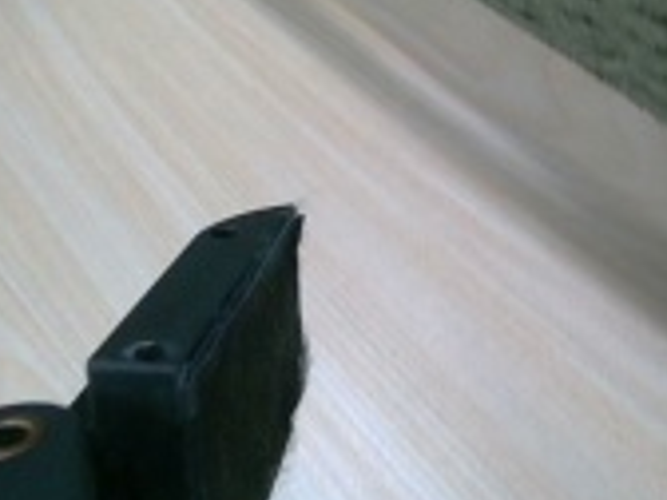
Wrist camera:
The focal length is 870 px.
Depth-wise, of point (29, 33) and point (450, 307), the nearer is point (450, 307).
Measured from the camera, point (629, 109) is 8.5 inches away.
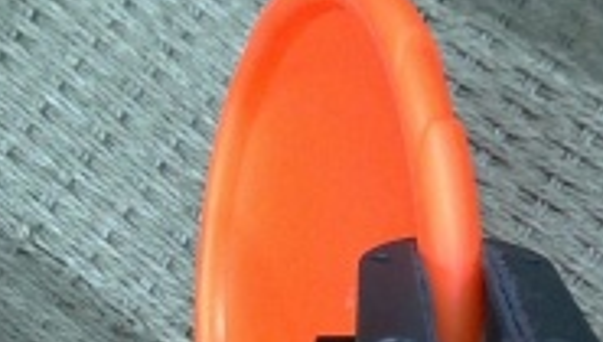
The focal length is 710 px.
Measured from the camera, point (513, 70) is 10.2 inches away.
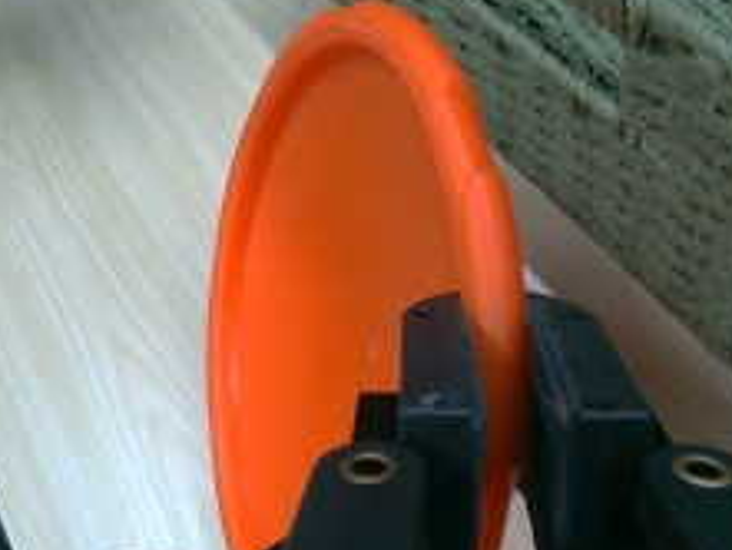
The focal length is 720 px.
Measured from the camera, point (475, 279) is 3.7 inches away.
